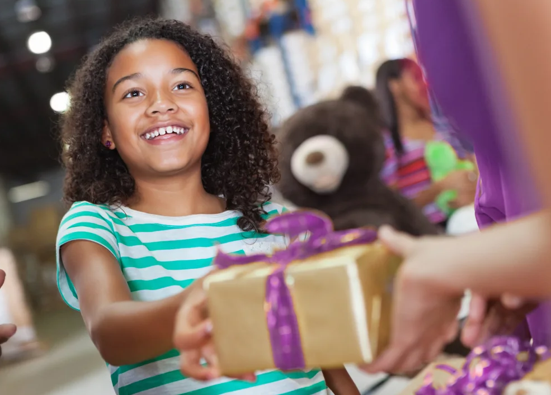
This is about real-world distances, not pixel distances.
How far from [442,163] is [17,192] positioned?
356 inches

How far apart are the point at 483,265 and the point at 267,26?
164 centimetres

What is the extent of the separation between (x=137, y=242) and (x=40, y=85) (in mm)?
7697

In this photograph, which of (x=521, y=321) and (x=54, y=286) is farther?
(x=54, y=286)

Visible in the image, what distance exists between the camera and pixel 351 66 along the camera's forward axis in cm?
148

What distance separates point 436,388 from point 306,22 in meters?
1.40

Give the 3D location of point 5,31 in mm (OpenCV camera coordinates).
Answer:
(-2209, -1363, 5049)

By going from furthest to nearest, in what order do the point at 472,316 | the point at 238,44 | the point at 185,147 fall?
the point at 238,44, the point at 185,147, the point at 472,316

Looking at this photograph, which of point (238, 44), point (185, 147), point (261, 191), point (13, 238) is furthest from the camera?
point (13, 238)

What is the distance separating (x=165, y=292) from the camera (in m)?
0.37

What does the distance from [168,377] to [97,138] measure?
17 centimetres

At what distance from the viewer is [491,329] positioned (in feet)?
0.92

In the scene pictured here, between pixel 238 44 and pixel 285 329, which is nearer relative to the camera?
pixel 285 329

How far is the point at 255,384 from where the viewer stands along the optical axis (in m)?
0.39

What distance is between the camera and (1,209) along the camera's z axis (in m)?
6.56

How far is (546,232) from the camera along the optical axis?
0.70 feet

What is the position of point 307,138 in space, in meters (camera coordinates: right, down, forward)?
(0.04, -0.08, 0.85)

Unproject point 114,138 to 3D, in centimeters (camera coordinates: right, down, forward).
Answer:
(-11, -4, 41)

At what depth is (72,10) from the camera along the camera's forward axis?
5.00 metres

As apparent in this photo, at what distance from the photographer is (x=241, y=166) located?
47 cm

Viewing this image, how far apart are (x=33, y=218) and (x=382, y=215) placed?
8.19 feet

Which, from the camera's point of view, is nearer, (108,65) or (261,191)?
(108,65)

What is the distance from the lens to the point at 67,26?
210 inches
